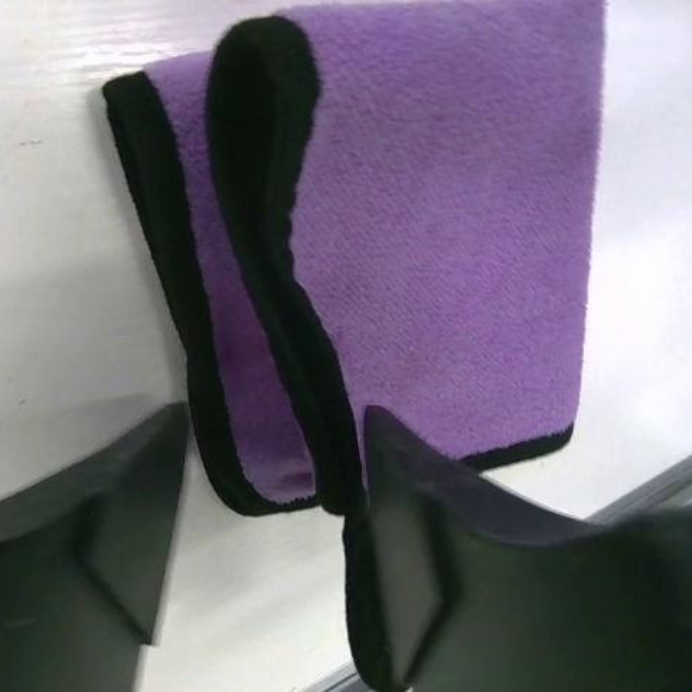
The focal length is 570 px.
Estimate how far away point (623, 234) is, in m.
0.233
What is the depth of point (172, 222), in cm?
13.2
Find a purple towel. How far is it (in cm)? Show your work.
Pixel: (250, 438)
Edge pixels: (154, 64), (264, 512)
Span in the image = √((264 - 154)² + (512 - 64)²) = 461 px
Real span ≈ 12.3 cm
Distance = focal length · real span / span in the image = 570 · 12.3 / 461 = 15.2 cm
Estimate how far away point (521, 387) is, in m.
0.193
